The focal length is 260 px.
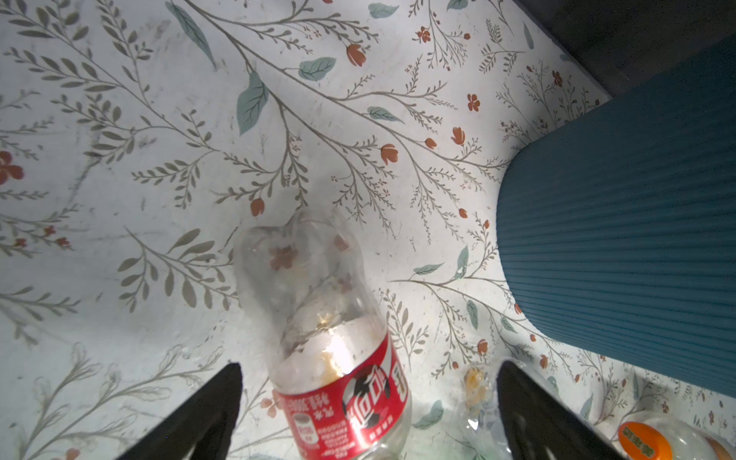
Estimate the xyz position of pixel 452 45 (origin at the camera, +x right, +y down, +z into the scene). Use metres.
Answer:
(0.077, -0.159, 0.238)

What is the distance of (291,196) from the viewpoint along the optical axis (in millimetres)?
165

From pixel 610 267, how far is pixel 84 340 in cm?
28.5

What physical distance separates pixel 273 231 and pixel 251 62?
0.336ft

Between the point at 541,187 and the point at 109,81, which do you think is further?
the point at 541,187

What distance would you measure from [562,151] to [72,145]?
304 millimetres

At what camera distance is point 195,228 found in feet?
0.469

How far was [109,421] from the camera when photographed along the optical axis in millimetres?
121

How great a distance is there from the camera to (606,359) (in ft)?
0.913

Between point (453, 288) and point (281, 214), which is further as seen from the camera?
point (453, 288)

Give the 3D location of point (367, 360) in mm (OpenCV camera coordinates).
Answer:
(0, 54, 114)

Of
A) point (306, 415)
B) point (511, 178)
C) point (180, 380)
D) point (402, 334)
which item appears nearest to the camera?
point (306, 415)

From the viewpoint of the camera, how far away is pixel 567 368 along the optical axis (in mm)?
252

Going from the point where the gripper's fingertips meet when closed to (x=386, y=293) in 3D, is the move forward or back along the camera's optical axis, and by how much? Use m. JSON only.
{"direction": "forward", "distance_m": 0.091}

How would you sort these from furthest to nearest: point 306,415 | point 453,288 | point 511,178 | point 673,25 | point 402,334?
point 673,25 → point 511,178 → point 453,288 → point 402,334 → point 306,415

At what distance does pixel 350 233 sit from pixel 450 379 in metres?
0.130

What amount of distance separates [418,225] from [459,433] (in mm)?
151

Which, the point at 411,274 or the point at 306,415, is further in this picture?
the point at 411,274

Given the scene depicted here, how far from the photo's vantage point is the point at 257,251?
154mm

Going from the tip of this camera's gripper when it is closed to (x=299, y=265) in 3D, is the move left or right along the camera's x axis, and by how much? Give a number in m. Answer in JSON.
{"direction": "left", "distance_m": 0.042}

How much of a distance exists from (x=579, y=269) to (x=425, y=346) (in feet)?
0.382

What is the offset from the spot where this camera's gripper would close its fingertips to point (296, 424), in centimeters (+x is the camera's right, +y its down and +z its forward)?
(-3.0, 2.8, 1.8)

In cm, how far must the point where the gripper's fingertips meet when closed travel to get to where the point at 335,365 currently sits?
2.0

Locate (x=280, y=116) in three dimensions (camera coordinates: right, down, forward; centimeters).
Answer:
(-5.7, -7.0, 16.8)

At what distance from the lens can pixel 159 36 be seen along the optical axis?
146 millimetres

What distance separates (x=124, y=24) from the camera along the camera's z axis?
0.460 ft

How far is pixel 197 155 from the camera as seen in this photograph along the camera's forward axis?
147mm
